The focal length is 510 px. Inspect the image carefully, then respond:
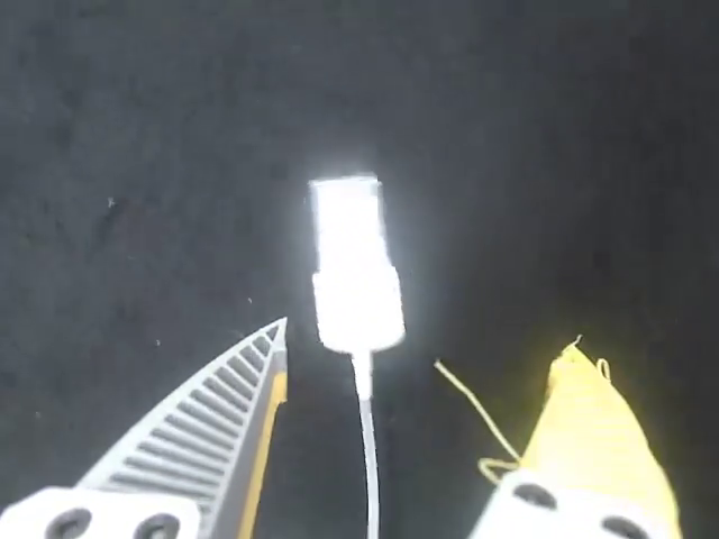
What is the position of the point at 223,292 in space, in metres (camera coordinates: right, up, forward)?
(-0.035, -0.008, 0.144)

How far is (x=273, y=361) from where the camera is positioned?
120 mm

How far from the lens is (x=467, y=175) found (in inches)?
5.32

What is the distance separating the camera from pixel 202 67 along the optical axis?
130mm

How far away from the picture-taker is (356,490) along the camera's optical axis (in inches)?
6.32

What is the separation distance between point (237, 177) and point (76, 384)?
0.080 m

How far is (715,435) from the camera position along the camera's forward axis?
15.4cm

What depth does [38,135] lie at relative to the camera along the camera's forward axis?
135 mm

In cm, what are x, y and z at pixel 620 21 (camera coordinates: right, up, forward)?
(6.7, 5.9, 12.5)

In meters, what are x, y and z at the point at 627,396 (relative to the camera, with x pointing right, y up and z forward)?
(0.082, -0.039, 0.151)

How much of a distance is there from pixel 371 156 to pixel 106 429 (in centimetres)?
11.4

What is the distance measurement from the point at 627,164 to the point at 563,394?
0.067 meters

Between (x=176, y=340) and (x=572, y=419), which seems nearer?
(x=572, y=419)

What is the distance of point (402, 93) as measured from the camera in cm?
13.0

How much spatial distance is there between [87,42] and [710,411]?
0.660 ft

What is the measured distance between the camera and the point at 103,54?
0.130 m

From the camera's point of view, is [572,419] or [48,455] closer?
[572,419]

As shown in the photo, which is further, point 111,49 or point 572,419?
point 111,49

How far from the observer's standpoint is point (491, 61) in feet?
0.420

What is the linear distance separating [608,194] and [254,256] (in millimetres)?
96
